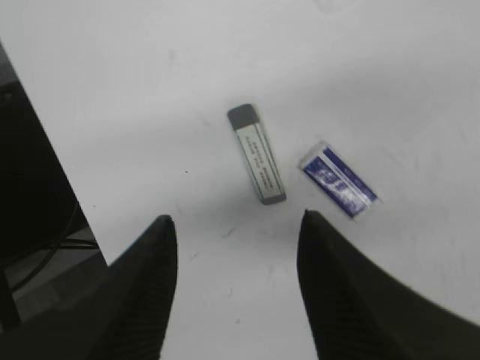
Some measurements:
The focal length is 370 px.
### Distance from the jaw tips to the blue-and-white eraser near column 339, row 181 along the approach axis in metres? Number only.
0.090

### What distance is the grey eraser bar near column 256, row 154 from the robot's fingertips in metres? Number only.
0.100

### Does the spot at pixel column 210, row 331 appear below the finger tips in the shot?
yes

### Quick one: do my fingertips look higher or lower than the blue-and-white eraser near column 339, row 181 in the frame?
lower

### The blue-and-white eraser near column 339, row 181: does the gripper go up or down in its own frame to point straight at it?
down

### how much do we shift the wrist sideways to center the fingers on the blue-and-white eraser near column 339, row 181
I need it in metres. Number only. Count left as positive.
-0.060

